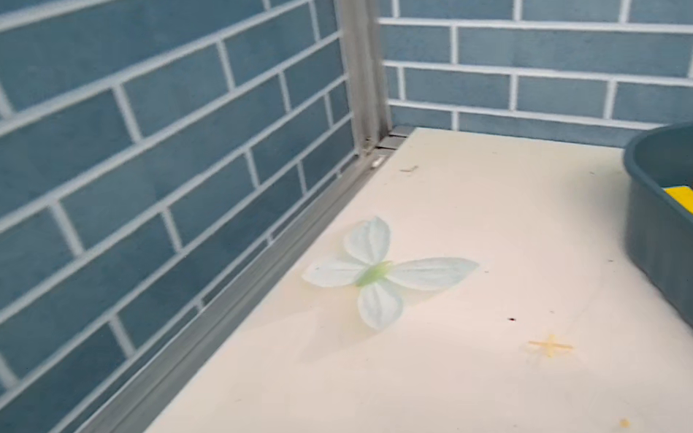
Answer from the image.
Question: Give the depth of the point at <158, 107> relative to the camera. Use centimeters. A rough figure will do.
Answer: 37 cm

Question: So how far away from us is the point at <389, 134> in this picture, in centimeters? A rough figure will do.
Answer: 52 cm

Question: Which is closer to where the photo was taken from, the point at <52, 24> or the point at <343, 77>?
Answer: the point at <52, 24>

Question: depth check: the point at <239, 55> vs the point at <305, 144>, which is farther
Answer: the point at <305, 144>

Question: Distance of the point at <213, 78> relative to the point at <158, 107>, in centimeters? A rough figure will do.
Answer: 5 cm

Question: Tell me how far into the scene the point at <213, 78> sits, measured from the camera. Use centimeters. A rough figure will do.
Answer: 40 cm

